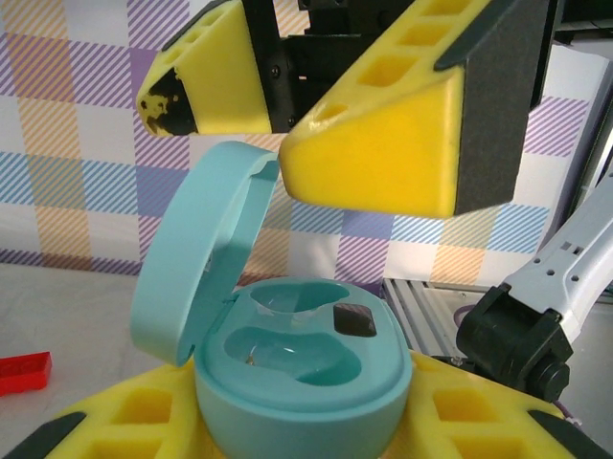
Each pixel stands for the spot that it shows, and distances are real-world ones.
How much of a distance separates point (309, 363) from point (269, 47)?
0.466 ft

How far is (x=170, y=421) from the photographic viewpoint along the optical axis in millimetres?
60

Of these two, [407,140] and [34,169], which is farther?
[34,169]

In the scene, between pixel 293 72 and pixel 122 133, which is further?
pixel 122 133

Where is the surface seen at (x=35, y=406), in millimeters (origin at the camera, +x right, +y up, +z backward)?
(-256, -171, -360)

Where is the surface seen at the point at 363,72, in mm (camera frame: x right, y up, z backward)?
(13, 34, -80)

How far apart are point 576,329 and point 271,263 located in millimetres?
461

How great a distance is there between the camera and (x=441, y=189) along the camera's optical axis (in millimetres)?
79

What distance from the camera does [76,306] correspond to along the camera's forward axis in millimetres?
510

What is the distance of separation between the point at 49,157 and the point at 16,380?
0.381 metres

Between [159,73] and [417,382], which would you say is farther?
[159,73]

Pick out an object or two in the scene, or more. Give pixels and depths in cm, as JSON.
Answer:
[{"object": "teal charging case", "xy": [305, 368], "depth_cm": 7.1}, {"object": "red block", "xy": [24, 371], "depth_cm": 37.3}]

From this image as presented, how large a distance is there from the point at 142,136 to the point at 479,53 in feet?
2.007

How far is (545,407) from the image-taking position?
0.062 metres

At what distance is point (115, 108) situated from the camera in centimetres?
58.0

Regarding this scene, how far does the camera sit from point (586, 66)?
57.3 centimetres

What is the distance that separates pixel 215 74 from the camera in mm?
152

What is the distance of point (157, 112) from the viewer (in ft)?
0.463
